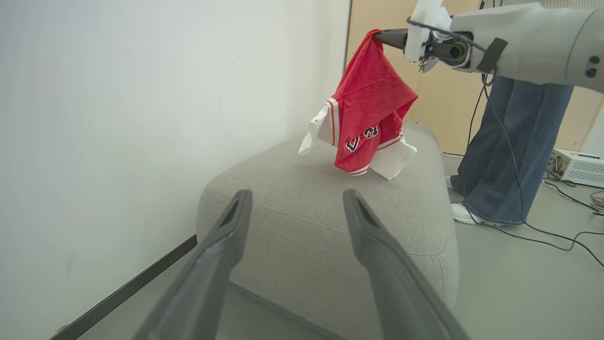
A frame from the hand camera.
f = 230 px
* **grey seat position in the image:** 321,231
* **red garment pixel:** 368,108
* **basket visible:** No
